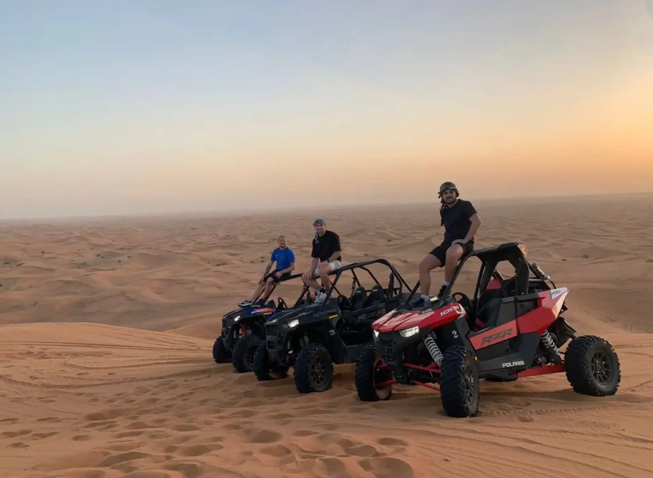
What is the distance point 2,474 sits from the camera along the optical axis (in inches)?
182

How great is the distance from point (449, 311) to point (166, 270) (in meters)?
26.1

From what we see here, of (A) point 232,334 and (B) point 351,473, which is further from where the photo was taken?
(A) point 232,334

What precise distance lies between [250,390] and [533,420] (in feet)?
13.1

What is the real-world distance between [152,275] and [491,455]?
2586cm

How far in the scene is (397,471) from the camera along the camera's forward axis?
412 centimetres

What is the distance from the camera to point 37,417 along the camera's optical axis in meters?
7.25

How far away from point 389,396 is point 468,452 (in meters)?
2.33

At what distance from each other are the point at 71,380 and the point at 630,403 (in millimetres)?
8400

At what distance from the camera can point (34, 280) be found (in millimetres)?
27172

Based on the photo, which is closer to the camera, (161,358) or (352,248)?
(161,358)

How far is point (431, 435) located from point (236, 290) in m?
19.9

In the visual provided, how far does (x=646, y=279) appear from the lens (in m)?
17.8

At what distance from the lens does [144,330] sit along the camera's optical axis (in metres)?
16.5

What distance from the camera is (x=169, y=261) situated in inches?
1321

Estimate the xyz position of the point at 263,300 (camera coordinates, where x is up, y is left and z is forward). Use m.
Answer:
(-1.12, 1.15, 10.59)

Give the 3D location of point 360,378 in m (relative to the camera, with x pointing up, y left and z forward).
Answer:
(-1.59, -0.39, 6.61)

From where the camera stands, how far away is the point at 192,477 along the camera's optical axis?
4.18 m

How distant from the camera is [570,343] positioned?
21.3 ft

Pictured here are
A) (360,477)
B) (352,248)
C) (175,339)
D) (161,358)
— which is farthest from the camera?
(352,248)

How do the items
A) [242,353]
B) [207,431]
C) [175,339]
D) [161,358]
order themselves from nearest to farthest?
[207,431] → [242,353] → [161,358] → [175,339]

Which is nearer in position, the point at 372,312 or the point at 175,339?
the point at 372,312

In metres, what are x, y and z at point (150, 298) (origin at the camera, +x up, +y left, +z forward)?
(-2.39, 7.07, 23.20)
